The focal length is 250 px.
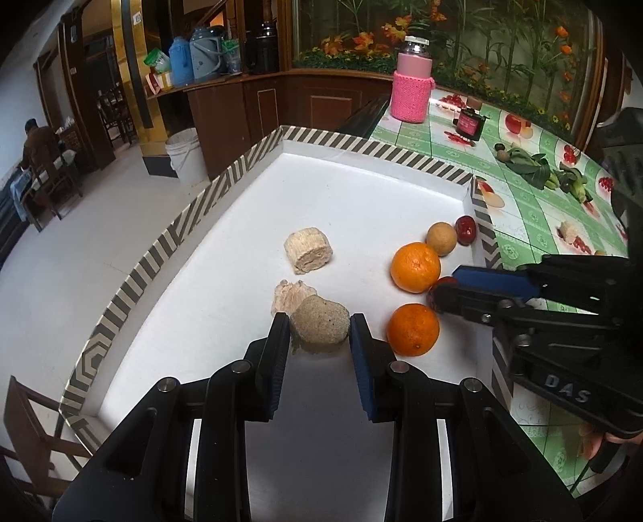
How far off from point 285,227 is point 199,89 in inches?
57.28

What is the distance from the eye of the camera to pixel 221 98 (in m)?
1.095

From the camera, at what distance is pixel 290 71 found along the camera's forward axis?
104.0 centimetres

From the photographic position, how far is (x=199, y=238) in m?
0.178

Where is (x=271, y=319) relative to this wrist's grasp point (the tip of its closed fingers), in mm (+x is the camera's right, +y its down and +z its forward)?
(-29, 1, 18)

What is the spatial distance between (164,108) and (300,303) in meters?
1.984

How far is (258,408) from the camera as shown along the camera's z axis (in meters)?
0.066

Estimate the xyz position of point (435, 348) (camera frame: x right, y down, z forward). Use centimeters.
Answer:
(7.4, 5.4, 13.9)

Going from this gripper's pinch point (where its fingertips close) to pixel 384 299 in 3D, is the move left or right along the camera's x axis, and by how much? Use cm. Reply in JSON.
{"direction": "right", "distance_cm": 4.4}

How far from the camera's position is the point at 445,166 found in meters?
0.224

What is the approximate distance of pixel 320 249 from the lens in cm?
15.7

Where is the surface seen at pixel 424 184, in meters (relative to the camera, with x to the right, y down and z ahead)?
(0.116, -0.086, 0.244)

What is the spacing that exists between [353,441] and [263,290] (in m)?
0.109

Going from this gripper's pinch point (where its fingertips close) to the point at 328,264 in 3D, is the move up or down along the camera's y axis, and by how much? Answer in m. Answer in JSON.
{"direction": "up", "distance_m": 0.034}

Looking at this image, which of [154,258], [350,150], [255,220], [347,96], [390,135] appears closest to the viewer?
[154,258]

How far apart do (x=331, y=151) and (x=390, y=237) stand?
12.8cm

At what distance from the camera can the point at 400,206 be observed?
0.736ft

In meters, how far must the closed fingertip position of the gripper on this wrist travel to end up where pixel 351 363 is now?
0.030

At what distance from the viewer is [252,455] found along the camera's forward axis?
98mm

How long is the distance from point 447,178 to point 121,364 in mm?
332

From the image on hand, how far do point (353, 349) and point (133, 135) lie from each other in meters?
4.299

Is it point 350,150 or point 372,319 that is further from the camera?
point 350,150

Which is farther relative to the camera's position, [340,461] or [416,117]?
[416,117]

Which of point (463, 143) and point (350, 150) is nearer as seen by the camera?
point (350, 150)

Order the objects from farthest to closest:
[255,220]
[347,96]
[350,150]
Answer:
[347,96], [350,150], [255,220]

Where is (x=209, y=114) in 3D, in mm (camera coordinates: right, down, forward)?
(-652, -888, 1185)

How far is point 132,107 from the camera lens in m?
1.266
